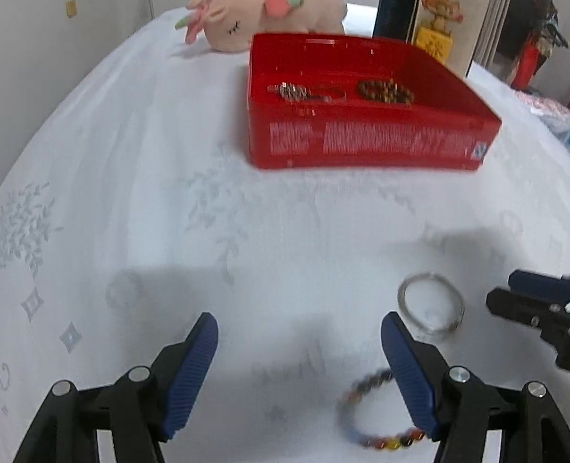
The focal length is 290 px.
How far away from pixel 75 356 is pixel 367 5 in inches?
85.04

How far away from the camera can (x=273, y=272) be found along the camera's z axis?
191mm

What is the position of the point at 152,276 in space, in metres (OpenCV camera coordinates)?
(-0.094, 0.030, 0.189)

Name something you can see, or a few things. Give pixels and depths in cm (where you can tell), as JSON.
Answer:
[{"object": "silver bangle", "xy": [431, 309]}, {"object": "pink plush toy", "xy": [270, 7], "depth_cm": 36.5}, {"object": "multicoloured bead bracelet", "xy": [381, 413]}, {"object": "red tin box", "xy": [369, 144], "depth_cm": 23.3}]

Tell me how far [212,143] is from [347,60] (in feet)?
0.829

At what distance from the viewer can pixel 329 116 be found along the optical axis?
20.9cm

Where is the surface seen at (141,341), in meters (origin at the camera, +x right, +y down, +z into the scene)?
(-0.093, 0.069, 0.161)

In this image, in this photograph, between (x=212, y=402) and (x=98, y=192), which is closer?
(x=212, y=402)

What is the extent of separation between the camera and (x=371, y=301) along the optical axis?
178 mm

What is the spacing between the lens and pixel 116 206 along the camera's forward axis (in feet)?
0.751

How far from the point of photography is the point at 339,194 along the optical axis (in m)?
0.234

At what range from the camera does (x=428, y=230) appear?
0.213m

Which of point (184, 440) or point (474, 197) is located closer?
point (184, 440)

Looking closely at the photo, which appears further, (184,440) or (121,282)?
(121,282)

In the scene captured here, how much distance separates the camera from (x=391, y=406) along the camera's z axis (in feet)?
0.449

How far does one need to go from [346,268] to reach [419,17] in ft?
1.639

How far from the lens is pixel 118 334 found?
162mm

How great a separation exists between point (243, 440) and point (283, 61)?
17.12 inches
